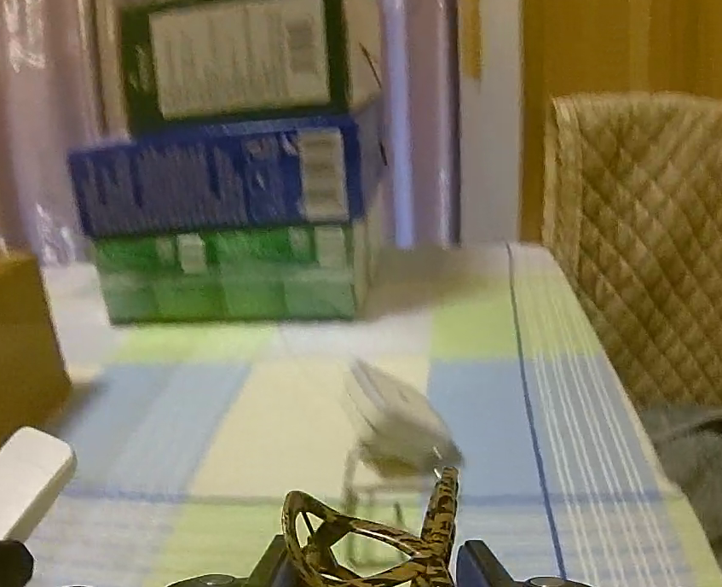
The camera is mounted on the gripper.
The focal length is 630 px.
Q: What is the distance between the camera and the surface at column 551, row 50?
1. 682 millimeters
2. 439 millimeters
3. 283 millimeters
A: 1. 682 millimeters
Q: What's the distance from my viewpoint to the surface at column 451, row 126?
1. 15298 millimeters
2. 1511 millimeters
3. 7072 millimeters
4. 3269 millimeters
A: 2. 1511 millimeters
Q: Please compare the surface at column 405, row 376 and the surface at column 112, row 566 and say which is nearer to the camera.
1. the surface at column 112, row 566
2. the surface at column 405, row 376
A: 1. the surface at column 112, row 566
